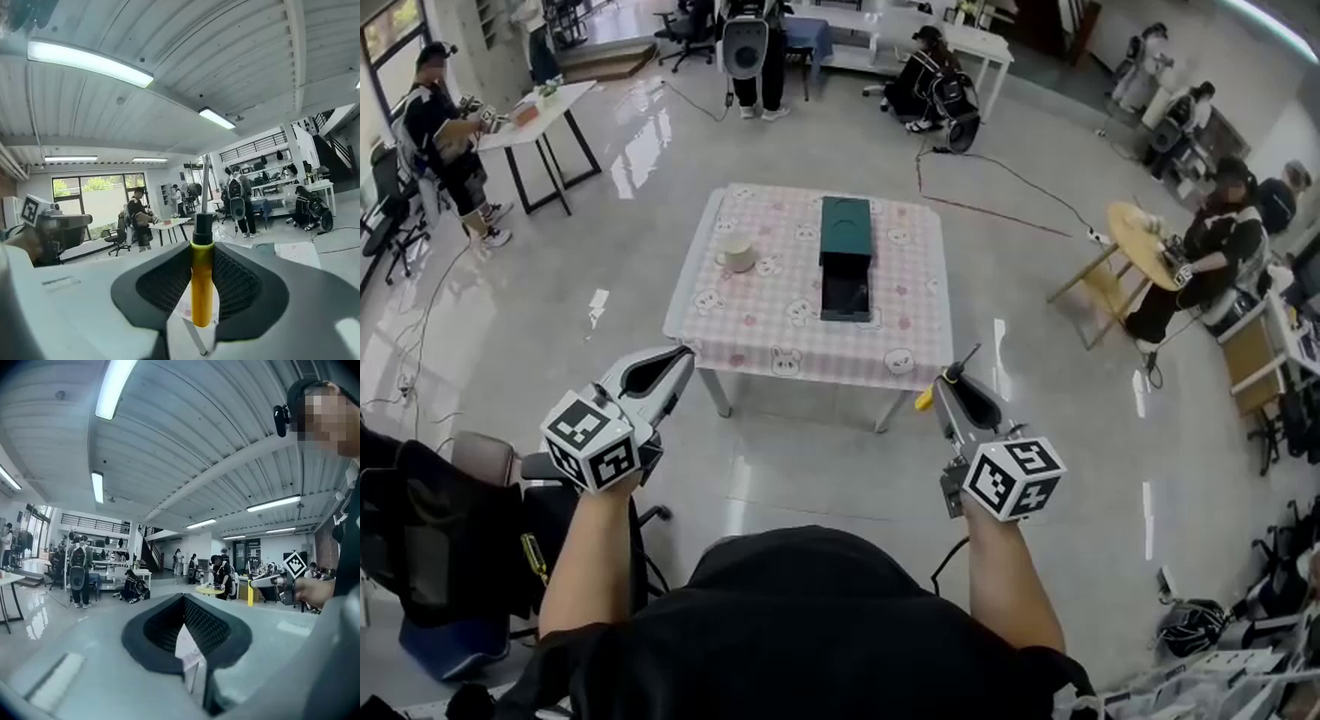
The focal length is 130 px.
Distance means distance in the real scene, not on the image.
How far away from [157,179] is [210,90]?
4.406m

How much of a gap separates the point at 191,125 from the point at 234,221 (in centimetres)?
311.8

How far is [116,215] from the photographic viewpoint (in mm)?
5125

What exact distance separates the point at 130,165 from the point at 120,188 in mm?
1078

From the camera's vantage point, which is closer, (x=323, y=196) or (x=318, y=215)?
(x=318, y=215)

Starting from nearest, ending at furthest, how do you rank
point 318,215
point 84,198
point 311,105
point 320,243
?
1. point 320,243
2. point 318,215
3. point 311,105
4. point 84,198

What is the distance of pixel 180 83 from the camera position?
172.5cm

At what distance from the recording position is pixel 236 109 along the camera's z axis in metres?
2.551

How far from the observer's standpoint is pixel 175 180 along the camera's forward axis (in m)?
6.118

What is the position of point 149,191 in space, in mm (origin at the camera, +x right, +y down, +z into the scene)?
(-1287, 508, 5582)

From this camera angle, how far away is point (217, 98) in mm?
2149

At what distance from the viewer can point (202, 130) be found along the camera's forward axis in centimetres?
351.1

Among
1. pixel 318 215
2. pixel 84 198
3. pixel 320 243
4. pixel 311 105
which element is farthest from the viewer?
pixel 84 198

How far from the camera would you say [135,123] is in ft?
8.521

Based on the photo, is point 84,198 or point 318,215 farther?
point 84,198

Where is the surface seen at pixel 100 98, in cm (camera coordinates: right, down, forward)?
(-121.8, -118.3, 167.3)

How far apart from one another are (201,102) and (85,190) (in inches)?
196.05

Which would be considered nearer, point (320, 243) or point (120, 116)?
point (320, 243)

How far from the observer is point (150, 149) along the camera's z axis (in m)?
3.879

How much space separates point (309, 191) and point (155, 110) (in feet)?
11.711

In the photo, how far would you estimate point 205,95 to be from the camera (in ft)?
6.660

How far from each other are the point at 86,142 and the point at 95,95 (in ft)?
4.534

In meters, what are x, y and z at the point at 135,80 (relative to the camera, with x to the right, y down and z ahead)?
(-0.502, -1.021, 1.173)
